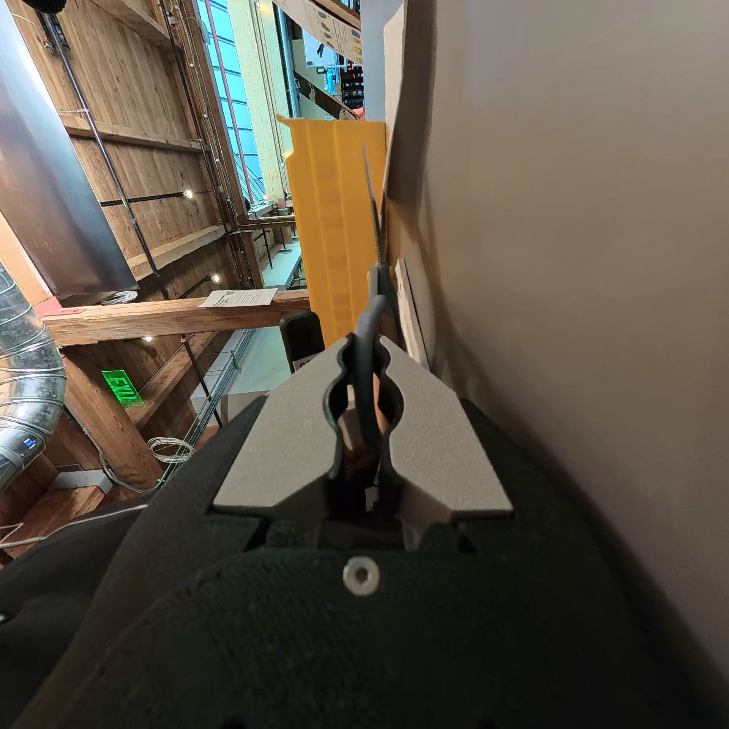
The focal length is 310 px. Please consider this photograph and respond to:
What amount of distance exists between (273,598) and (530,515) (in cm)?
5.1

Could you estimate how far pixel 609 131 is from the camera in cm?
5.6

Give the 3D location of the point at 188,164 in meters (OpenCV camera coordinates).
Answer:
(-2.861, -3.263, 4.984)

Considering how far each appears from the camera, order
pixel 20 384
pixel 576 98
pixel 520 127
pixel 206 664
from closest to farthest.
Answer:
1. pixel 206 664
2. pixel 576 98
3. pixel 520 127
4. pixel 20 384

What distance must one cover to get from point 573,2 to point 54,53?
4200mm

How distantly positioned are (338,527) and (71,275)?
2.524 metres

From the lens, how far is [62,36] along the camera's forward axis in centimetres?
234.6

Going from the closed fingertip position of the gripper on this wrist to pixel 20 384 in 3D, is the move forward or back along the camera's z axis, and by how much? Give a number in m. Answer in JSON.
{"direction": "forward", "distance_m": 1.402}

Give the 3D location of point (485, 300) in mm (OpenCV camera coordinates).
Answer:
(45, -24, 115)

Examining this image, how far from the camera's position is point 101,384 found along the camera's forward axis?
2265mm

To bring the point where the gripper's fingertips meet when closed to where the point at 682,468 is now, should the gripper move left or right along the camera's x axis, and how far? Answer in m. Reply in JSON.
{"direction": "right", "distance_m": 0.051}

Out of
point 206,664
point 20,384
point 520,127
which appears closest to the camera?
point 206,664

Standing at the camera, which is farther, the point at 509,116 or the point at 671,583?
the point at 509,116

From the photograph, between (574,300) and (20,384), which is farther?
(20,384)

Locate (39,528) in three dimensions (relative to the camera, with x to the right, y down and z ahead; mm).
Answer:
(-2219, 1122, 2089)

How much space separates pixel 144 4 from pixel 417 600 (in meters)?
7.067

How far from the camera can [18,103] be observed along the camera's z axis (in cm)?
148.5

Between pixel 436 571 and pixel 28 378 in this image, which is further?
pixel 28 378

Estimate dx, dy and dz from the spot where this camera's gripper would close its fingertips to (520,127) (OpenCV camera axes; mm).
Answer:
(43, -51, -69)

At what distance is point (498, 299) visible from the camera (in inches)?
4.11

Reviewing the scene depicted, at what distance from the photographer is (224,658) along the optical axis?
41 millimetres

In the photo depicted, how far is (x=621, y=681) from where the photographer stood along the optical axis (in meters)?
0.040

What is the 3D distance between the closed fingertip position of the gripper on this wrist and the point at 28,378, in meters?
2.243

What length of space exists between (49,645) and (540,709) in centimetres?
37.0

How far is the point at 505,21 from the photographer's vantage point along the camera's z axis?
3.38 inches

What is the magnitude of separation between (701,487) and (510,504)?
0.097 feet

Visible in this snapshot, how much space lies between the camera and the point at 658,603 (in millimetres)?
56
